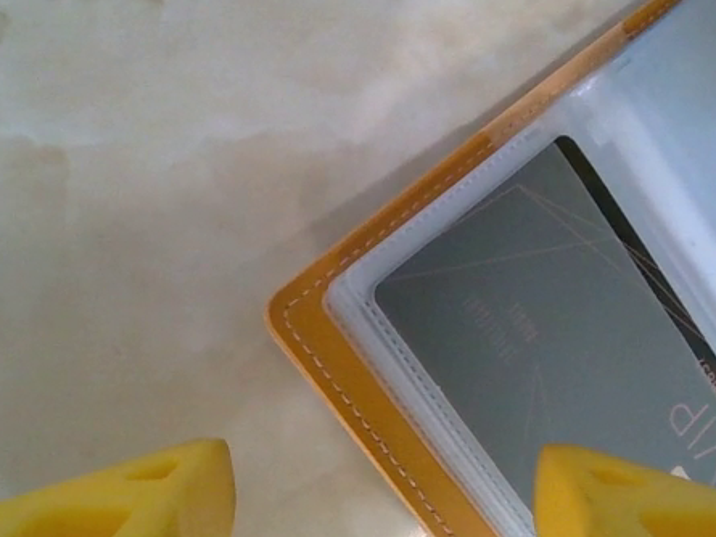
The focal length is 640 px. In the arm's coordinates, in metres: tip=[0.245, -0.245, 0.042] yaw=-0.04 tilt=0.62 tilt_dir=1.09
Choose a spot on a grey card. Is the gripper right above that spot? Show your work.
Grey card: at (567, 319)
Where the gripper would land: (341, 437)
Gap right in the image: about 0.044 m
Gap up in the image: about 0.023 m
Image right, in the arm's axes = (cos(yaw), sin(yaw)) = (cos(-0.04), sin(-0.04)) = (0.999, -0.040)
Image up, in the arm's axes = (-sin(yaw), cos(yaw)) = (0.040, 0.999)
Move = gap right * image right + gap up * image up = 0.044 * (0.999, -0.040) + 0.023 * (0.040, 0.999) = (0.045, 0.021) m
Goal = tip + move = (0.245, -0.245) + (0.045, 0.021) = (0.290, -0.224) m
Length of the move = sqrt(0.045^2 + 0.021^2) = 0.050 m
Lined up (within 0.02 m)? 0.050 >= 0.02, so no
